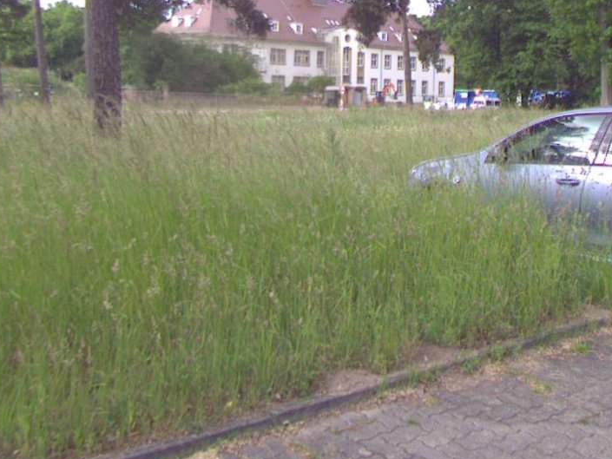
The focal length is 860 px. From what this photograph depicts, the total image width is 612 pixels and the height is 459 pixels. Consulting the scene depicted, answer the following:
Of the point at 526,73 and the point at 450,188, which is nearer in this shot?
the point at 450,188

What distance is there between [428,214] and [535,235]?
0.87 m

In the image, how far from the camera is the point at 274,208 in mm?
4953

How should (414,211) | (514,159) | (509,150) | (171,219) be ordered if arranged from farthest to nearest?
(509,150)
(514,159)
(414,211)
(171,219)

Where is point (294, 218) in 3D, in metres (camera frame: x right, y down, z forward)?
(-0.06, -0.07, 4.98)

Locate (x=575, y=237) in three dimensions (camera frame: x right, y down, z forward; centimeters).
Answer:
(197, 5, 633)

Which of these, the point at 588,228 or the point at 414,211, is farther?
the point at 588,228

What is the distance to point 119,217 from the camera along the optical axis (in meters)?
4.85

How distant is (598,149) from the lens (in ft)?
22.6

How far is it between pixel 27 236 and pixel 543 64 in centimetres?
7661

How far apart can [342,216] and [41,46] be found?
43.9 m

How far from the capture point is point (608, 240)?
20.4 ft

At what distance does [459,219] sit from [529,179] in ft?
2.59

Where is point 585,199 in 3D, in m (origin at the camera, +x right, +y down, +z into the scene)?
(2.05, -0.22, 6.28)

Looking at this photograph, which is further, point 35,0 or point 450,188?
point 35,0

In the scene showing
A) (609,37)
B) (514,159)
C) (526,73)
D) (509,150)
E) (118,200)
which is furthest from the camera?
(526,73)

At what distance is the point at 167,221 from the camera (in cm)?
462

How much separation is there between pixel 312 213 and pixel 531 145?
7.16 ft

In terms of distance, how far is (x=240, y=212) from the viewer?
195 inches

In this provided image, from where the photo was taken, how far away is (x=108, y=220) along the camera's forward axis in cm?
466

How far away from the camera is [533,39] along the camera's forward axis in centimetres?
7711

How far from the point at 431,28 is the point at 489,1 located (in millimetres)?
17179

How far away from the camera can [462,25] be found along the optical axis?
77.3 metres
